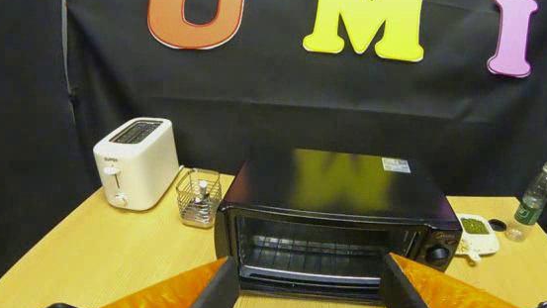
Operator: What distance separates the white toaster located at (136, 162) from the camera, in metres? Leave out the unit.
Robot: 0.615
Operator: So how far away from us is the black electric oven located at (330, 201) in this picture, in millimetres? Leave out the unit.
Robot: 423
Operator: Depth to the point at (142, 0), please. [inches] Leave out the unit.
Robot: 29.4
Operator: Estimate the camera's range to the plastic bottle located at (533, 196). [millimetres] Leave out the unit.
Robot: 489
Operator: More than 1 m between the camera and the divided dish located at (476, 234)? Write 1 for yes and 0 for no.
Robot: 0
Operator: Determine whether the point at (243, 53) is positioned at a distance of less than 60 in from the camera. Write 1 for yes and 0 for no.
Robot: 1
